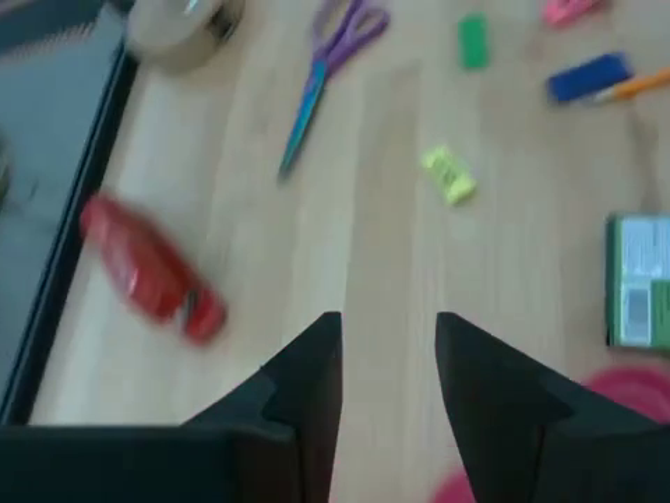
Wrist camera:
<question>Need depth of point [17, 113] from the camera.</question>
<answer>Around 250.0 centimetres</answer>
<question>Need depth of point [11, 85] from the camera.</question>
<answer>Around 265.1 centimetres</answer>
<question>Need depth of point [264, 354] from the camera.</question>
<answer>Around 33.3 centimetres</answer>
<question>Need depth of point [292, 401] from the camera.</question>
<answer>Around 6.5 centimetres</answer>
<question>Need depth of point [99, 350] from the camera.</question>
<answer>Around 40.5 centimetres</answer>
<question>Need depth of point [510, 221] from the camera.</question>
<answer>Around 29.0 centimetres</answer>
